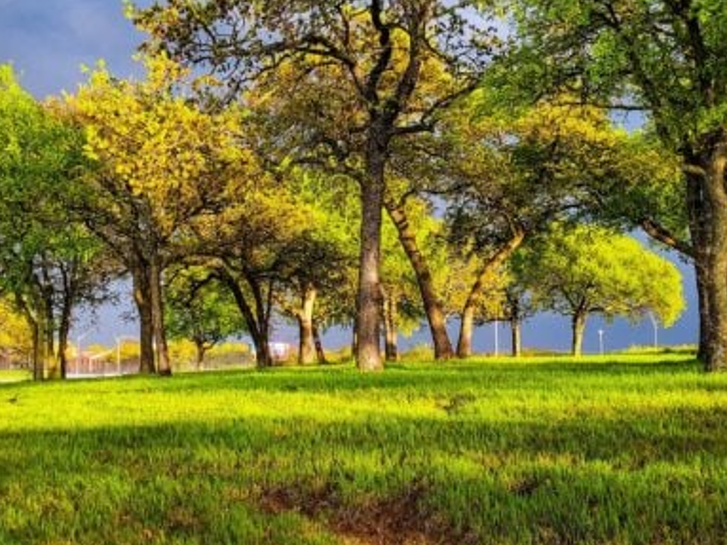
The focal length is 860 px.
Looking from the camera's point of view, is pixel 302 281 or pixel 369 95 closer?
pixel 369 95

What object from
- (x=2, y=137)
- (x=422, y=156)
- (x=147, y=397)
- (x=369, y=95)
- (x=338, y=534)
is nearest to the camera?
(x=338, y=534)

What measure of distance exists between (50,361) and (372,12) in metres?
35.3

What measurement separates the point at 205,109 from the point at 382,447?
17.6 meters

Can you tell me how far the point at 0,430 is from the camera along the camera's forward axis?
13.2 m

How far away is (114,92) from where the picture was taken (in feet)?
106

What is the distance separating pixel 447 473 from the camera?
24.0ft

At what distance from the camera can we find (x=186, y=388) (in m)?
20.5

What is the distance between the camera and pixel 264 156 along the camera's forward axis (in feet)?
93.0

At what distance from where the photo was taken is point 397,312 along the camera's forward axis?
3047 inches

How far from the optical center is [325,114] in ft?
106

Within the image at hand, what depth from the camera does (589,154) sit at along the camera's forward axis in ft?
113

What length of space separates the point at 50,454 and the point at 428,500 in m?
5.23

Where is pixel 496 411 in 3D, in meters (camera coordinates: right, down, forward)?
(1.76, 1.85, 11.71)

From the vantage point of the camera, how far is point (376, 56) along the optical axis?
1177 inches

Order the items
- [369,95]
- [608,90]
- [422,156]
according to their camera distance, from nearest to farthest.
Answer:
[608,90], [369,95], [422,156]

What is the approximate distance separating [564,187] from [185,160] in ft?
53.7

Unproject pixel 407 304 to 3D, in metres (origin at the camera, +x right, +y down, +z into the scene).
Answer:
(3.72, 2.80, 75.51)

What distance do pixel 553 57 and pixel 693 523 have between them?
17.7 metres

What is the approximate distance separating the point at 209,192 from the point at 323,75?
21.1 feet

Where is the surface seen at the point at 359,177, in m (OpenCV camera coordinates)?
(-0.14, -3.04, 27.66)

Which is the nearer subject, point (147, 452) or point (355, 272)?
point (147, 452)

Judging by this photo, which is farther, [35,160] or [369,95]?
[35,160]
